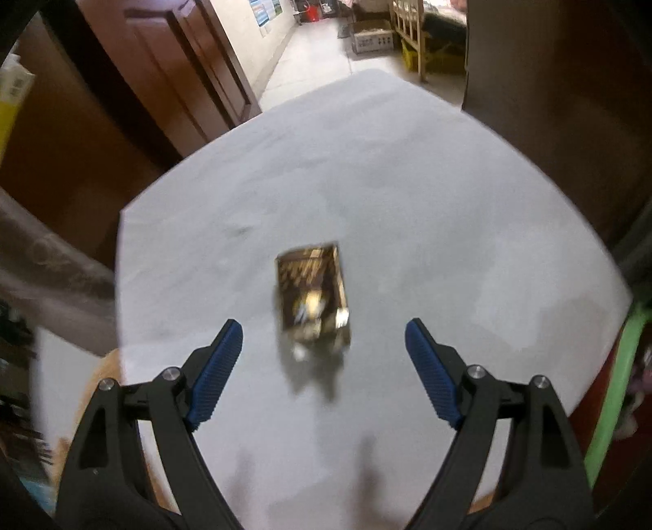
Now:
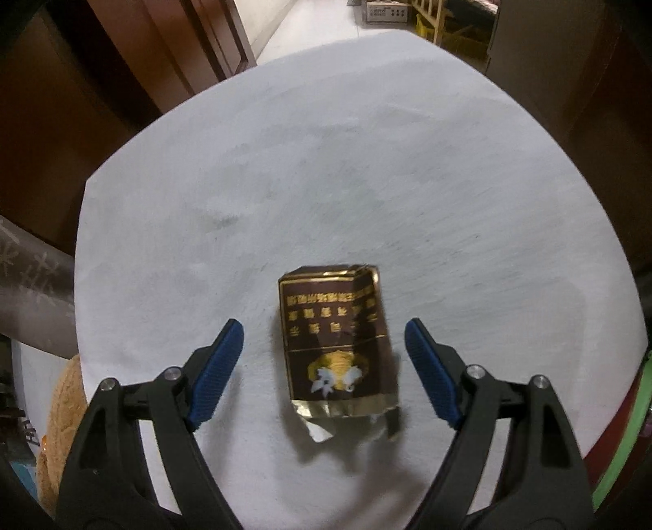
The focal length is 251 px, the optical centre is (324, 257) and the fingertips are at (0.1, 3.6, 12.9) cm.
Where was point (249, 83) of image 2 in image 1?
[254, 129]
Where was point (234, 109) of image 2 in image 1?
[244, 151]
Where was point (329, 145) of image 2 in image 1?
[318, 172]
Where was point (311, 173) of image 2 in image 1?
[305, 192]
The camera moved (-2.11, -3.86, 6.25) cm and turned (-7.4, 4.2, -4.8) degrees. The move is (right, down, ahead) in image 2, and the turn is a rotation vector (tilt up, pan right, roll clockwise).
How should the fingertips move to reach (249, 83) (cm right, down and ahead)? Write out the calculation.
Match in image 1: (254, 129)
Lens distortion: too large to triangulate
Estimated depth: about 22.3 cm
Right of the camera: about -8.4 cm
Down from the camera: about -19.6 cm
From the fingertips = (right, down, depth) - fingertips = (-8.4, -19.6, 22.3) - (0.1, 3.6, 12.9) = (-8.5, -23.2, 9.4) cm
Would the fingertips close on that exact spot? no
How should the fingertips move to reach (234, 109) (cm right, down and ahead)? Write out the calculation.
Match in image 1: (244, 151)
Lens distortion: too large to triangulate
Estimated depth: about 20.8 cm
Right of the camera: about -9.1 cm
Down from the camera: about -14.9 cm
From the fingertips = (right, down, depth) - fingertips = (-9.1, -14.9, 20.8) - (0.1, 3.6, 12.9) = (-9.2, -18.5, 7.9) cm
Would the fingertips close on that exact spot? no
